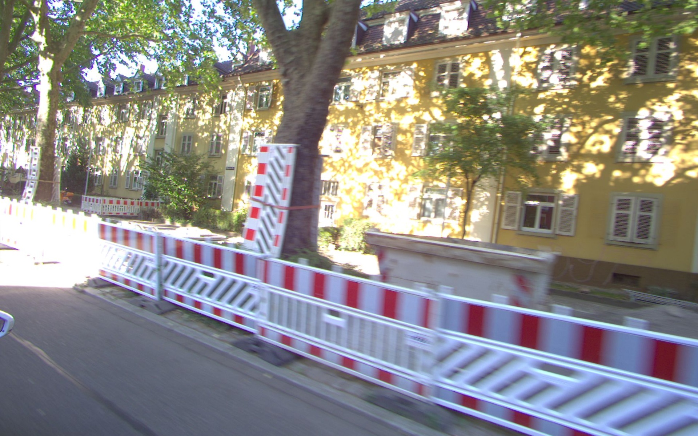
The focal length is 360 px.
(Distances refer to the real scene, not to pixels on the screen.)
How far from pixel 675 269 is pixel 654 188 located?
282 centimetres

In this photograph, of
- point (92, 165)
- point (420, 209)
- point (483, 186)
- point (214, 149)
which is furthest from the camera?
point (92, 165)

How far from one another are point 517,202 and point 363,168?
777 cm

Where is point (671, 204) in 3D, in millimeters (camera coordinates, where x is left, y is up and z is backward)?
(-11291, 807, -12637)

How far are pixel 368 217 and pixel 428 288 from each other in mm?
14725

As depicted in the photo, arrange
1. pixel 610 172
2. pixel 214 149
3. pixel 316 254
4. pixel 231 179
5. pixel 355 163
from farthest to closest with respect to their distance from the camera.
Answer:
pixel 214 149 → pixel 231 179 → pixel 355 163 → pixel 610 172 → pixel 316 254

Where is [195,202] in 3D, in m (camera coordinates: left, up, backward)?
(10.09, 1.57, -23.27)

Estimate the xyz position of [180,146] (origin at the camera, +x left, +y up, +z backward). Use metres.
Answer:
(13.37, 6.17, -28.17)

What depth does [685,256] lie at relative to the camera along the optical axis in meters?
12.4

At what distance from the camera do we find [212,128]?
26384 millimetres

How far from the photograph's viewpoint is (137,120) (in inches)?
1242

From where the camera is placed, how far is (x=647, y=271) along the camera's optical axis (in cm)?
1281

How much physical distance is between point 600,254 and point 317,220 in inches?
473

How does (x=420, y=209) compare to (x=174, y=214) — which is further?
(x=174, y=214)

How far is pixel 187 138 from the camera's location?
2781cm

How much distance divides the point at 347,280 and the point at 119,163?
34072 mm

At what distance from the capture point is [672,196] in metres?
12.6

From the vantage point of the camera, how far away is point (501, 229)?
15.4 meters

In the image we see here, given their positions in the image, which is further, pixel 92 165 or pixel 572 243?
pixel 92 165

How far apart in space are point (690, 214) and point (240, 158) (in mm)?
22627

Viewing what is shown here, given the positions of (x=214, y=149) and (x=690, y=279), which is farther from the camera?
(x=214, y=149)

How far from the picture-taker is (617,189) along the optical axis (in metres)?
13.4

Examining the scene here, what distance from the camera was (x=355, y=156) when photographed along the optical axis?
63.4 feet
